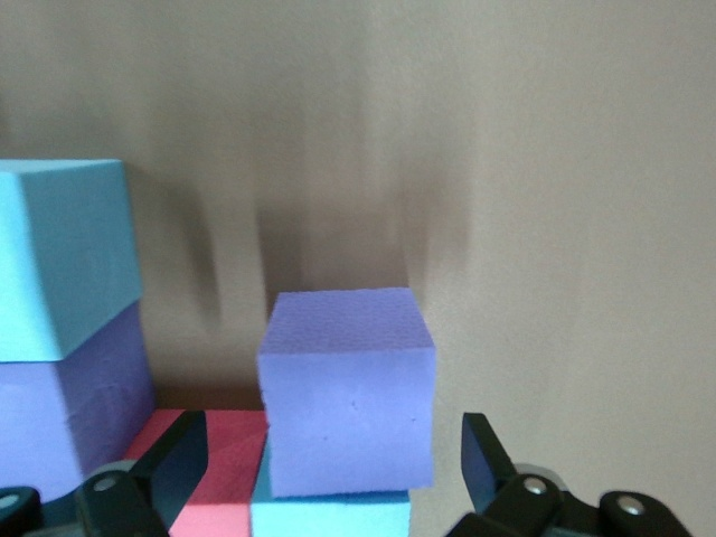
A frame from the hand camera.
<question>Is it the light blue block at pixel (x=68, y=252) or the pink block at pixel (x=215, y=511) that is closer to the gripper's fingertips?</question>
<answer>The pink block</answer>
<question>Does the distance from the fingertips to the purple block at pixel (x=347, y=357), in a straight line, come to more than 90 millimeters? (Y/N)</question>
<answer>N</answer>
